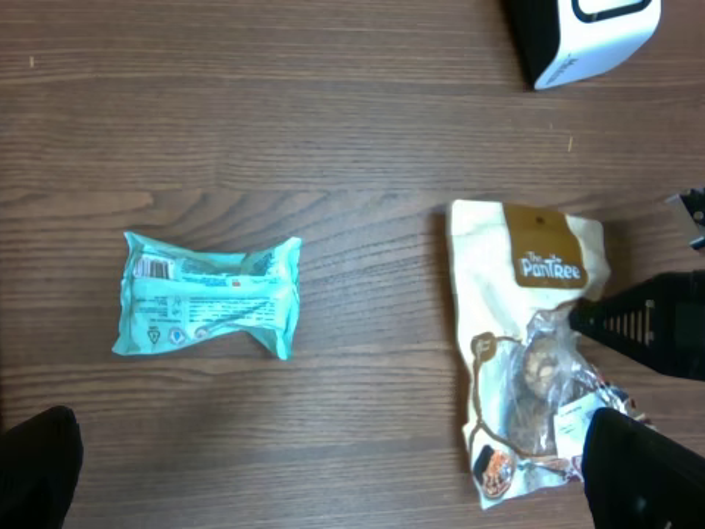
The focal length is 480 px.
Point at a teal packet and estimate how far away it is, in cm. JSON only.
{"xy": [206, 296], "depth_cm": 32.0}
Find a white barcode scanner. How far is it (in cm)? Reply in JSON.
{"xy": [583, 34], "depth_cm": 34.7}
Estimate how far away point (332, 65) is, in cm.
38.0
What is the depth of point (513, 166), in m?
0.398
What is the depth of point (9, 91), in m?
0.340
